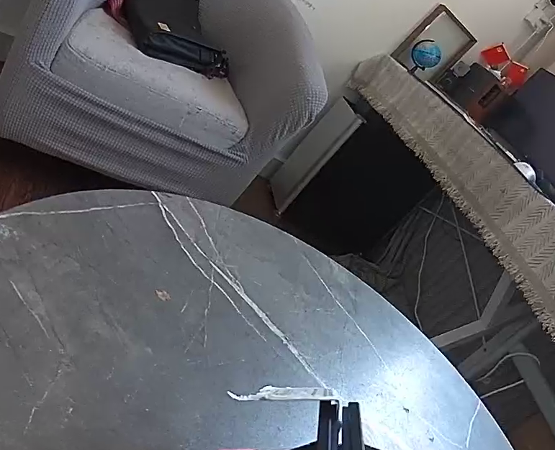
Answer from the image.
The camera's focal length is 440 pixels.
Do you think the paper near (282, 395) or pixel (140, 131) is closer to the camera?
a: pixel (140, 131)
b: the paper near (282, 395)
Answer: b: the paper near (282, 395)
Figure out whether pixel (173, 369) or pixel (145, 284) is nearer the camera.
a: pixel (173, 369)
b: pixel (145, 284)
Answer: a: pixel (173, 369)
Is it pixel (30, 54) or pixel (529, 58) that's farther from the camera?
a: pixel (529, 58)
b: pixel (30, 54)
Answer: a: pixel (529, 58)
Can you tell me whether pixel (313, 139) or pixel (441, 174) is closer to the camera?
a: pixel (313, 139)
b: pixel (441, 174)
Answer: b: pixel (441, 174)
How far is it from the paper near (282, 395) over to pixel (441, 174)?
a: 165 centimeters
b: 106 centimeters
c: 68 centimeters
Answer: b: 106 centimeters
